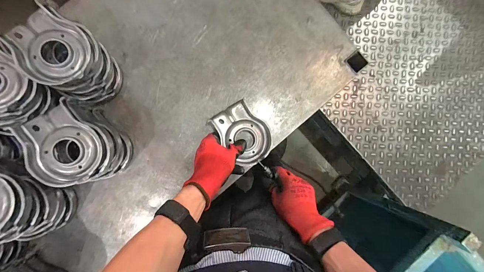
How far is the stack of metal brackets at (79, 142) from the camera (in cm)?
40.5
